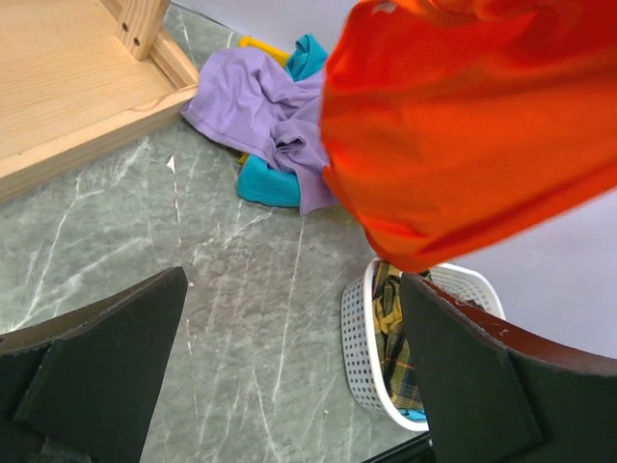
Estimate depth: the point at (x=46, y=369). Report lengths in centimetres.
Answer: 7.2 centimetres
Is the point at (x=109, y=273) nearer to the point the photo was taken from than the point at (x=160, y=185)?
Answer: yes
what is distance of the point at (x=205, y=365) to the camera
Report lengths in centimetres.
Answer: 42.9 centimetres
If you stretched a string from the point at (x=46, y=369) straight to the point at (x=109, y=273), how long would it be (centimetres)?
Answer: 36.9 centimetres
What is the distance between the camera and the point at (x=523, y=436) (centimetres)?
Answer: 6.6 centimetres
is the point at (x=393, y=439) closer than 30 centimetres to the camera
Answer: no
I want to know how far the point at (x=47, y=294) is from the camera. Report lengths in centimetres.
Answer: 36.3 centimetres
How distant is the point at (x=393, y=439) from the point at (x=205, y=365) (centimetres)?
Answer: 31.1 centimetres
